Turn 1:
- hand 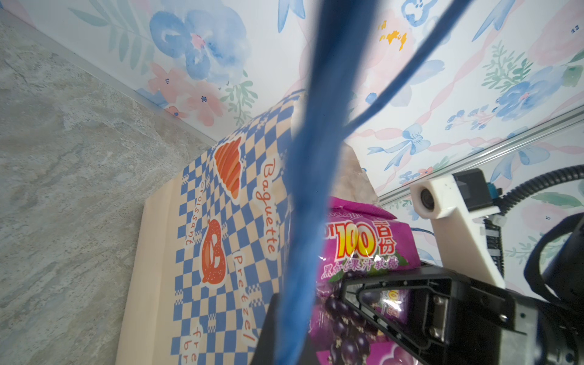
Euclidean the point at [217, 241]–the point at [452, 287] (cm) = 18
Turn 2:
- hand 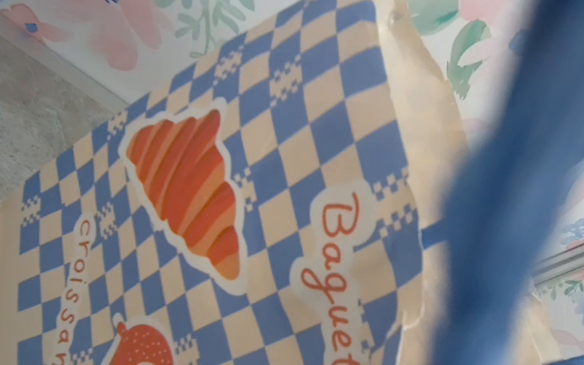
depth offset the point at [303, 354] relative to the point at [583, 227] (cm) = -60
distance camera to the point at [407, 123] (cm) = 13
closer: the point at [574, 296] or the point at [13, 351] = point at [13, 351]
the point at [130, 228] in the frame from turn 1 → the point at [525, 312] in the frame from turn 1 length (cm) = 39
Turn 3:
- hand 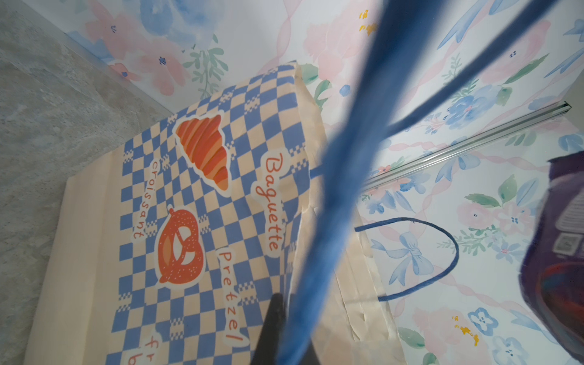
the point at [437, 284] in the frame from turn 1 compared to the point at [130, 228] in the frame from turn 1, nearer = point at [437, 284] in the frame from turn 1
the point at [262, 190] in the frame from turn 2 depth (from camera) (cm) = 14
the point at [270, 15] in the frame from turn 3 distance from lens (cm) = 34
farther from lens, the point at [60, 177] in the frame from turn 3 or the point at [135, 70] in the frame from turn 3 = point at [135, 70] in the frame from turn 3
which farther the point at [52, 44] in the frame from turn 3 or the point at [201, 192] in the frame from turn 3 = point at [52, 44] in the frame from turn 3
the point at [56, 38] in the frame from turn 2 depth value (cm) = 44
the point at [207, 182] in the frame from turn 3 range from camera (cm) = 14
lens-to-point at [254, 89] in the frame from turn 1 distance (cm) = 42
